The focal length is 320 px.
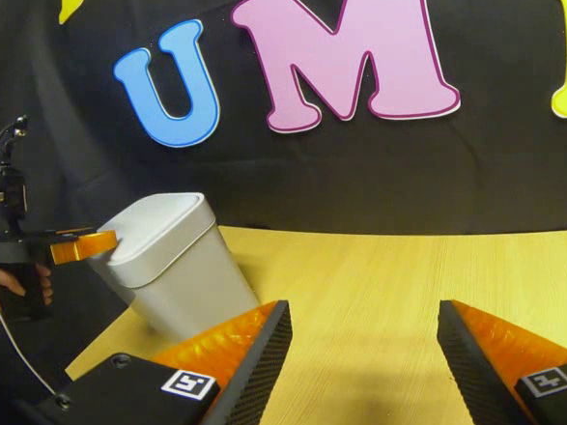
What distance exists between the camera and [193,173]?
90.9 cm

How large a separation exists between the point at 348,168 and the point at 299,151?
11.7 centimetres

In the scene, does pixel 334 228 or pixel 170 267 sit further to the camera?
pixel 334 228

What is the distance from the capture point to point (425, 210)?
2.079 ft

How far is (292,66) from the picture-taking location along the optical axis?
0.55 metres

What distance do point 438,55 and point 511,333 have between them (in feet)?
1.67

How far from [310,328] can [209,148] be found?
0.57 m

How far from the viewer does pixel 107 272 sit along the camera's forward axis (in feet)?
1.52

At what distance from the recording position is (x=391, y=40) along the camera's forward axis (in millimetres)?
431

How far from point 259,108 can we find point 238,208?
1.213 feet

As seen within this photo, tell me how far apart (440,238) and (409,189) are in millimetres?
162

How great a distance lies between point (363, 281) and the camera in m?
0.63

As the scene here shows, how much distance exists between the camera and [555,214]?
0.48 m

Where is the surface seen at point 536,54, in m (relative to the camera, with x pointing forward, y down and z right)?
(0.321, -0.293, 0.404)

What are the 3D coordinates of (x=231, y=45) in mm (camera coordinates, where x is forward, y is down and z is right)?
(585, -401, -133)

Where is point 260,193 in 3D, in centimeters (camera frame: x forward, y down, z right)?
(83.6, -5.6, -6.3)

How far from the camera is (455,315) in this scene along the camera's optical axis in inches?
4.72

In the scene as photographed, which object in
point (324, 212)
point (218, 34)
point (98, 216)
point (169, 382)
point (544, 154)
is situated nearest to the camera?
point (169, 382)

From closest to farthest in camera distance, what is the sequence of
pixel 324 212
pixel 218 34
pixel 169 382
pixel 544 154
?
pixel 169 382, pixel 544 154, pixel 218 34, pixel 324 212

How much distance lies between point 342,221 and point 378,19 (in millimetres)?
532

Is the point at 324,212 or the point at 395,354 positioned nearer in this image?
the point at 395,354

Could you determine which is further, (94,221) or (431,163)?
(94,221)

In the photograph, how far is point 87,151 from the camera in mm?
892
